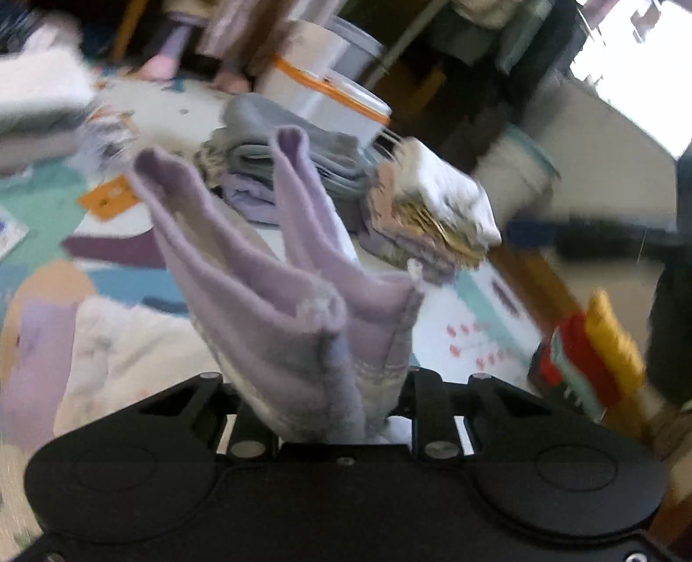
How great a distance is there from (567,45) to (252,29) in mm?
1189

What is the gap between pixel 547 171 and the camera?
116.7cm

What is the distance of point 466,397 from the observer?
0.089m

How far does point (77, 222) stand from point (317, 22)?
90.9cm

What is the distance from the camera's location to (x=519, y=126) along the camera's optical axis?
3.895ft

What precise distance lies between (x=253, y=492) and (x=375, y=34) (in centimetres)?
150.3

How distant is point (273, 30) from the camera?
71.7 cm

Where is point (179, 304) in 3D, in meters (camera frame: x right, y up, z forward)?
(-0.155, -0.022, 0.277)

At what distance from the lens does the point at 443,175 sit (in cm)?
52.2

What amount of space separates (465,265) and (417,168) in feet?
0.650

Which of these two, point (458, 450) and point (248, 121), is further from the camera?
point (248, 121)

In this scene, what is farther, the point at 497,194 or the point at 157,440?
the point at 497,194

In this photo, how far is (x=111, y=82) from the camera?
48.4 cm

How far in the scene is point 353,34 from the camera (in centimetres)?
88.2

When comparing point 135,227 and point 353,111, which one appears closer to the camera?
point 135,227

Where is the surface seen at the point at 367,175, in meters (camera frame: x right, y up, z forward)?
(0.034, 0.165, 0.495)

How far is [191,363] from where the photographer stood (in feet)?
0.732
